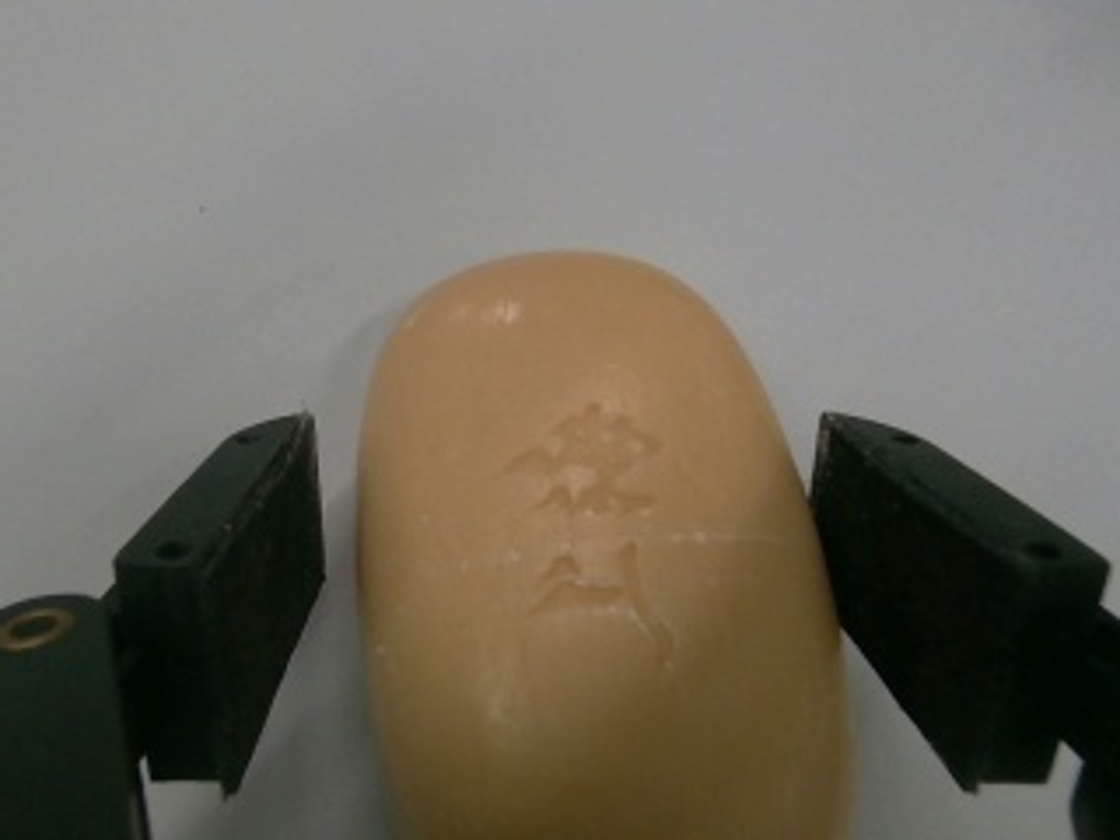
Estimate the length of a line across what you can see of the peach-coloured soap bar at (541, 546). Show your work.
Physical size ~ 5.0 cm
Edges: (362, 546), (817, 546)
Size in pixels = 817 - 362 = 455 px
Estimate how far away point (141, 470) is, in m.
0.12
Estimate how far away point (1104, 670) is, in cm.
6.3
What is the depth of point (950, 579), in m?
0.07
